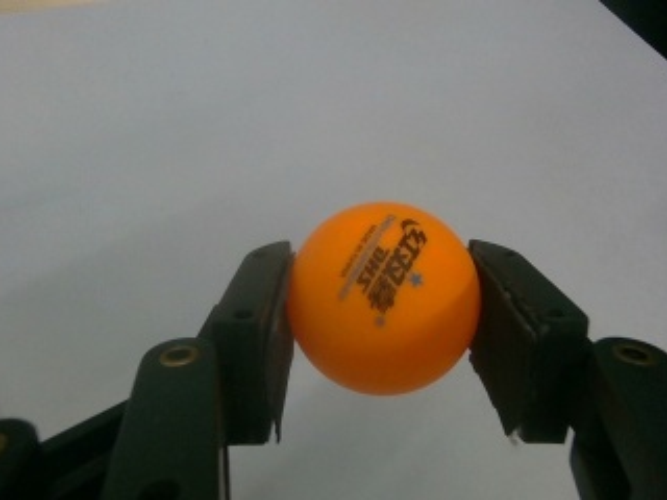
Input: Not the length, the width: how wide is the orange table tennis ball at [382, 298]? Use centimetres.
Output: Maybe 3.6cm.
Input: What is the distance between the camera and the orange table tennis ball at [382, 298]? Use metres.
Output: The depth is 0.079m.
